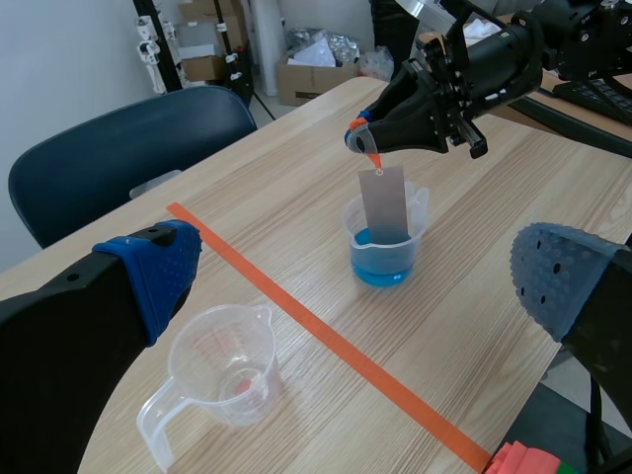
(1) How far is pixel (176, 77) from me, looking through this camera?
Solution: Looks like 1610 millimeters.
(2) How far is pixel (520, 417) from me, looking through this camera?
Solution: Looks like 404 millimeters.
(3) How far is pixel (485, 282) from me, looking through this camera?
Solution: Looks like 461 millimeters.
